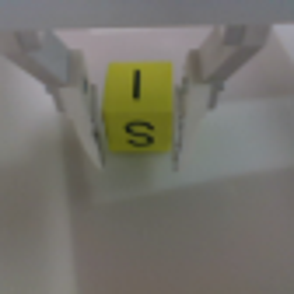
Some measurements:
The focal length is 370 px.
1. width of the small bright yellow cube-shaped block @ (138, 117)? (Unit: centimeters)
~3 centimeters
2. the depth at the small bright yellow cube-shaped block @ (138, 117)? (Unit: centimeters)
~17 centimeters
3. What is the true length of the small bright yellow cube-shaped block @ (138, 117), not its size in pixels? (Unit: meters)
~0.04 meters
